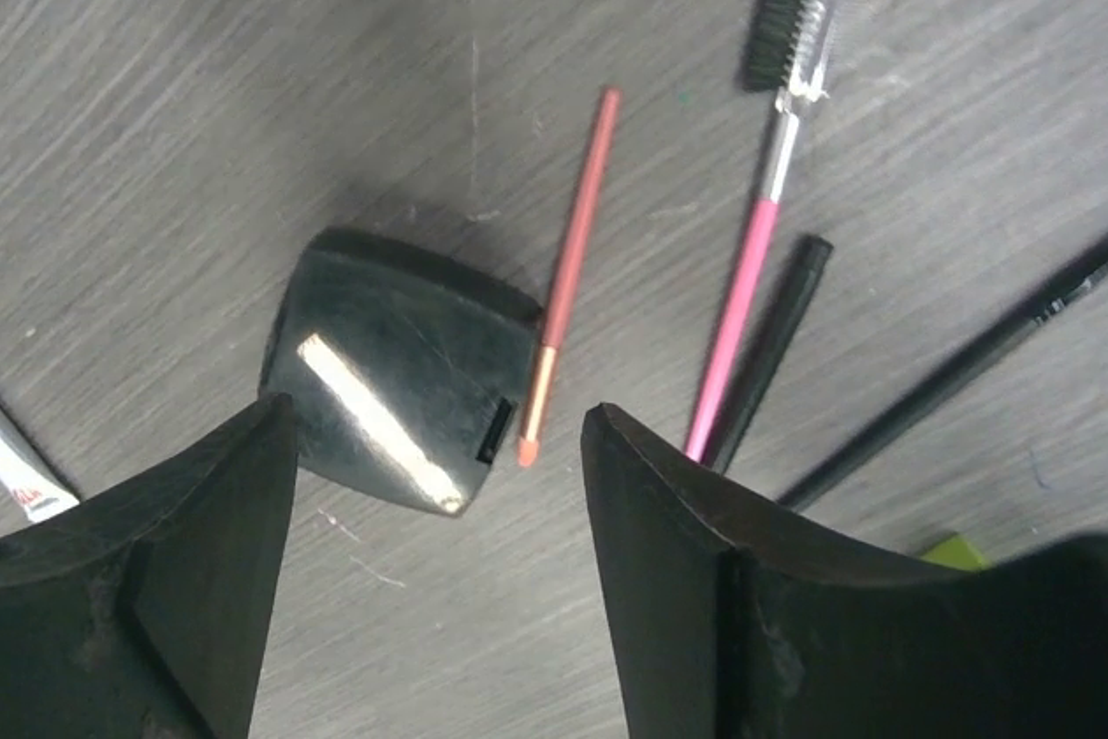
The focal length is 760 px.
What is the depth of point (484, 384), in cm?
19.3
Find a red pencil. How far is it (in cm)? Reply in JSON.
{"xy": [568, 273], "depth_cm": 19.6}
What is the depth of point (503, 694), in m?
0.258
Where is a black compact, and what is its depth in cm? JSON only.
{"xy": [401, 370], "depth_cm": 19.5}
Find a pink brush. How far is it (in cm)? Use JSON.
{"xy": [753, 273], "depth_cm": 18.8}
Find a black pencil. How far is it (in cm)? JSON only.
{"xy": [982, 356], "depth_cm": 18.9}
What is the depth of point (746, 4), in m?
0.170
